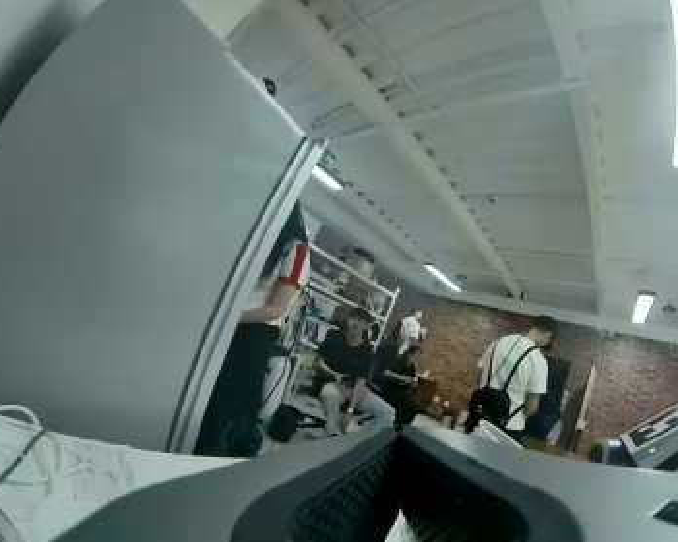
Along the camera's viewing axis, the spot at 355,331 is 2.63 m out.
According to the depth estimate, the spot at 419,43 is 1.63 m from the camera.
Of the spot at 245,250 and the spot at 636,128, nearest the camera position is the spot at 245,250.
